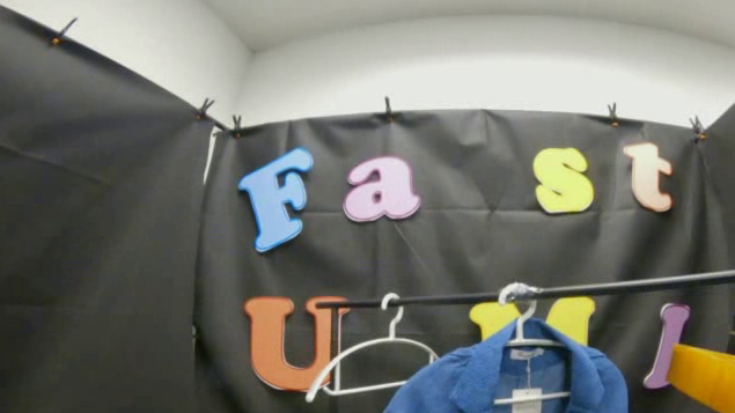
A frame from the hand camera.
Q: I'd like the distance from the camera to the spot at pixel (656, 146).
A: Roughly 36.9 inches.
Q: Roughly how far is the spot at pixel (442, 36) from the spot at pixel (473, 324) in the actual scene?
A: Roughly 70.7 inches.
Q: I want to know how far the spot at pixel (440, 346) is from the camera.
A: Roughly 33.0 inches.
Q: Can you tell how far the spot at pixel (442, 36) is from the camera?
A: Roughly 74.3 inches.
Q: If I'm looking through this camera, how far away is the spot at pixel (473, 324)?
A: Roughly 33.2 inches.
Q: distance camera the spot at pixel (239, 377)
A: Roughly 34.8 inches.
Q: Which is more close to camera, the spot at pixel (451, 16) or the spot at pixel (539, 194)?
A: The spot at pixel (539, 194).
